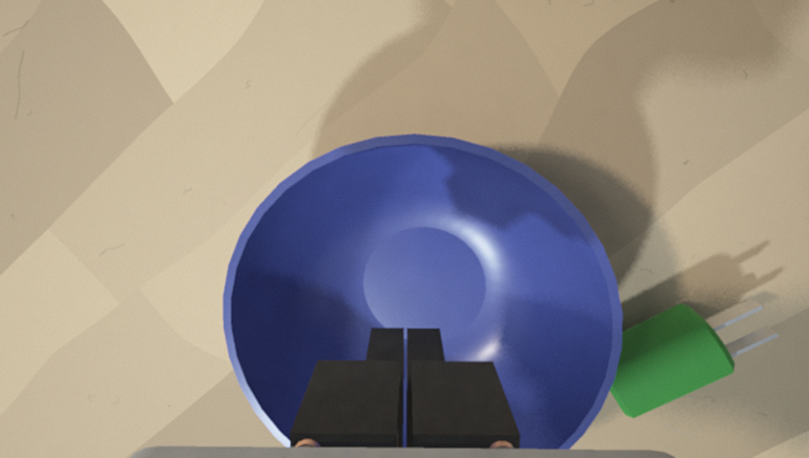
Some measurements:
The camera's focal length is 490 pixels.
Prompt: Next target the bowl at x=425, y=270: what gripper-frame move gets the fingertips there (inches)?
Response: right 0.3, up 0.5 and forward 2.3

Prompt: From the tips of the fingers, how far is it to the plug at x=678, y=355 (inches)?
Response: 4.1

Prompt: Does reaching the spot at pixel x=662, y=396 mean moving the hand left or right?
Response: right

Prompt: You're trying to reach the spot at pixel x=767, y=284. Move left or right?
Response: right

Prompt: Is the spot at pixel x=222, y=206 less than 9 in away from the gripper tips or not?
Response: yes

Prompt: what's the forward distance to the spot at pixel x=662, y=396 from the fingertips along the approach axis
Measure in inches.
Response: 0.9

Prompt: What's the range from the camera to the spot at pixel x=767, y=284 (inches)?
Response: 7.9

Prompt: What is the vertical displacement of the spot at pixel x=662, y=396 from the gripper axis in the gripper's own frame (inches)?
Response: down 1.0

